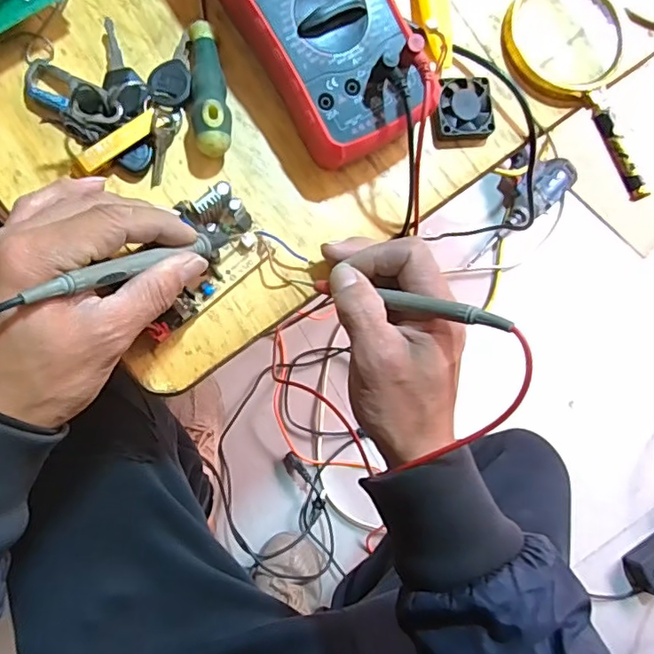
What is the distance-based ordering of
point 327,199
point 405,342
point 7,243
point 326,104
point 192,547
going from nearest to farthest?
point 7,243
point 405,342
point 326,104
point 327,199
point 192,547

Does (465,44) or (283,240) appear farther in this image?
(465,44)

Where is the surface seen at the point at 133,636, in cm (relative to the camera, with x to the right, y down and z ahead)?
(-13.6, 21.8, 37.4)

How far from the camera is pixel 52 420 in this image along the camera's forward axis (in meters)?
0.258

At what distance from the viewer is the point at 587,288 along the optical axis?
103.1 cm

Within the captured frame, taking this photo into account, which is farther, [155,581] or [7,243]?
[155,581]

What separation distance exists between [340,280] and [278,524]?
25.64 inches

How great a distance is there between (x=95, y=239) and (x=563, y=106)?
0.341 metres

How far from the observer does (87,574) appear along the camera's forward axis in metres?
0.363

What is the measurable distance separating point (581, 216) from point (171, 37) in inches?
34.22

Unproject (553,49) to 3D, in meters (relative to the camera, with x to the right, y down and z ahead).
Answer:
(0.163, -0.201, 0.413)

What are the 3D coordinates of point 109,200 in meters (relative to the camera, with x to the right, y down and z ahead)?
(-0.108, -0.063, 0.274)

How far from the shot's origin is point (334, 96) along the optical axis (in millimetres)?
339

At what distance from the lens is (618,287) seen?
3.434 feet

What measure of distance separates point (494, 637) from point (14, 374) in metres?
0.275

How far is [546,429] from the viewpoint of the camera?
1001mm

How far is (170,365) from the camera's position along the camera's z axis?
341 millimetres

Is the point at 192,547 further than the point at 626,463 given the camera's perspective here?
No

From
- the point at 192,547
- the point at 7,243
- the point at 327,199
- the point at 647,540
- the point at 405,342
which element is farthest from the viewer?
the point at 647,540

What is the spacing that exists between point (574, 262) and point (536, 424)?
0.998 ft

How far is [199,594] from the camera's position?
0.415m

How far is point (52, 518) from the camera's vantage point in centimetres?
36.8

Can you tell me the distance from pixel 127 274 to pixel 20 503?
134 mm
